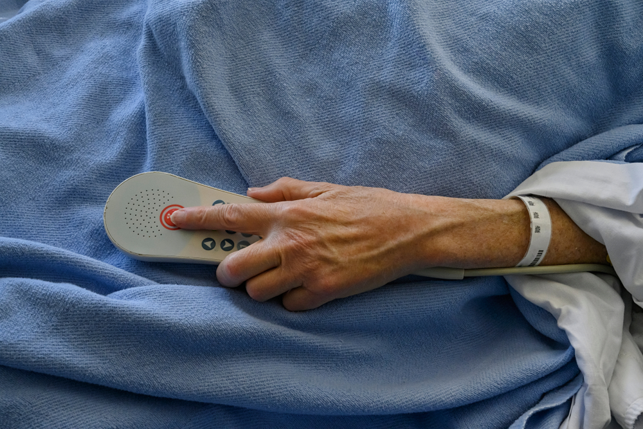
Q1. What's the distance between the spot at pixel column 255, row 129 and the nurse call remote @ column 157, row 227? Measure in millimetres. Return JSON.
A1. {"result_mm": 116}

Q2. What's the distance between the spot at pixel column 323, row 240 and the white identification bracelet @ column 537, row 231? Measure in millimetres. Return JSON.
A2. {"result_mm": 182}

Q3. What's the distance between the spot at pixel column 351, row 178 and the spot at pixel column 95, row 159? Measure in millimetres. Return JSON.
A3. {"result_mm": 218}

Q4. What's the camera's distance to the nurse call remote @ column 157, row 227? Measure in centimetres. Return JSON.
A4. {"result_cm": 47.2}

